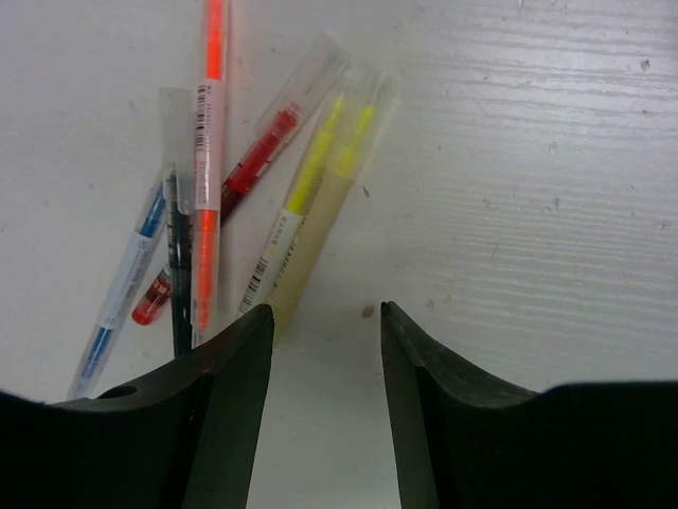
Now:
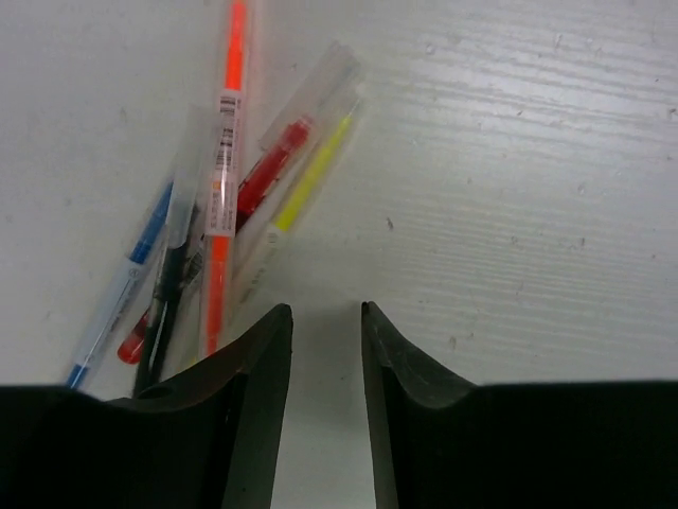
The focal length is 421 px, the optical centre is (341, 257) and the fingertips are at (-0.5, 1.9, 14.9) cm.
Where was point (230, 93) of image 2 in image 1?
[208, 82]
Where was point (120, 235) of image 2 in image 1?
[132, 213]
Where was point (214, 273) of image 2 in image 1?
[204, 242]
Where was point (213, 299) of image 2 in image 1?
[204, 266]
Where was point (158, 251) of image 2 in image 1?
[164, 225]
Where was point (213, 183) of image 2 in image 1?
[196, 163]
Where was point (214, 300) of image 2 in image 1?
[205, 267]
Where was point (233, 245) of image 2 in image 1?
[223, 219]
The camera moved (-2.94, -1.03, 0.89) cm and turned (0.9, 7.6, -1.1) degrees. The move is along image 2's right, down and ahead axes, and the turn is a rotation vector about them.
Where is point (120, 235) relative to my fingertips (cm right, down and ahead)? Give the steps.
In image 1: (132, 213)
Lens distortion: small
Corrected for the turn = (132, 213) rotated by (-0.9, -7.6, 1.1) degrees = (58, 212)
Shift in x = 58 - 120 = -62 px
Pixels from centre = 58 - 341 = -283 px
Depth = (focal length × move right - pixels from centre × move ahead) / shift = (421 × (-2.94) - (-283) × 0.89) / (-62) = (-1237.74 - (-251.87)) / (-62) = -985.87 / (-62) = 15.9 cm
Right of the camera = (x - centre x) × depth / focal length = (120 - 341) × 15.9 / 421 = -8.3 cm
Down from the camera = (y - centre y) × depth / focal length = (235 - 257) × 15.9 / 421 = -0.8 cm
From the fingertips = (right, down, depth) - fingertips = (-8.3, -0.8, 15.9) - (-0.5, 1.9, 14.9) = (-7.8, -2.7, 1.0) cm
Would the fingertips close on that exact spot? no
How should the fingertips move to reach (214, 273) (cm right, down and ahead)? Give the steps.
In image 1: (204, 242)
Lens distortion: small
Corrected for the turn = (204, 242) rotated by (-0.9, -7.6, 1.1) degrees = (139, 245)
Shift in x = 139 - 214 = -75 px
Pixels from centre = 139 - 341 = -202 px
Depth = (focal length × move right - pixels from centre × move ahead) / shift = (421 × (-2.94) - (-202) × 0.89) / (-75) = (-1237.74 - (-179.78)) / (-75) = -1057.96 / (-75) = 14.1 cm
Right of the camera = (x - centre x) × depth / focal length = (214 - 341) × 14.1 / 421 = -4.3 cm
Down from the camera = (y - centre y) × depth / focal length = (273 - 257) × 14.1 / 421 = 0.5 cm
From the fingertips = (right, down, depth) - fingertips = (-4.3, 0.5, 14.1) - (-0.5, 1.9, 14.9) = (-3.8, -1.4, -0.8) cm
Would the fingertips close on that exact spot? maybe
